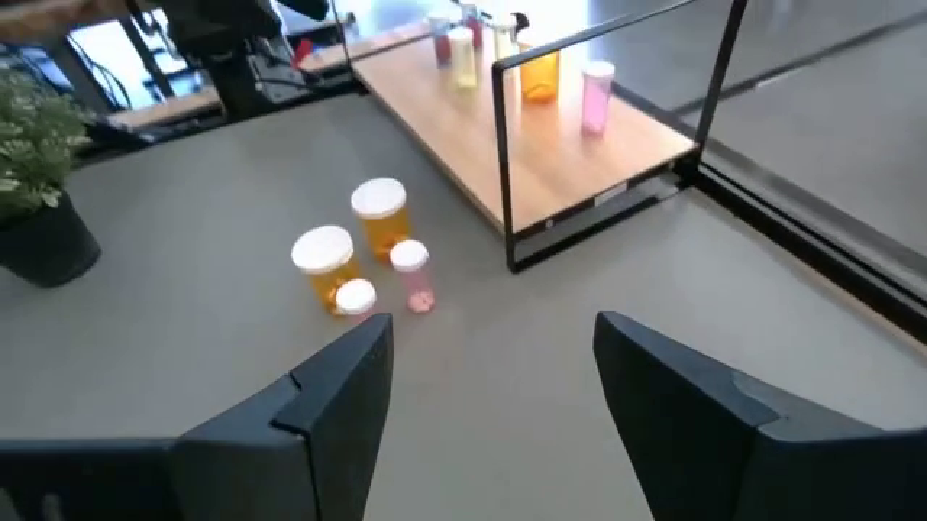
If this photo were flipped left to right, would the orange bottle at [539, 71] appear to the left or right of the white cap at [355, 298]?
left
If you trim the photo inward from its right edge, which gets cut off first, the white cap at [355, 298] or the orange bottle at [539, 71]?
the orange bottle
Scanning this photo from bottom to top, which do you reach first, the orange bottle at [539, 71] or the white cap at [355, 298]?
the white cap
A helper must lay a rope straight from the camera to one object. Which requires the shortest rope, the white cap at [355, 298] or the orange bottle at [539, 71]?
the white cap
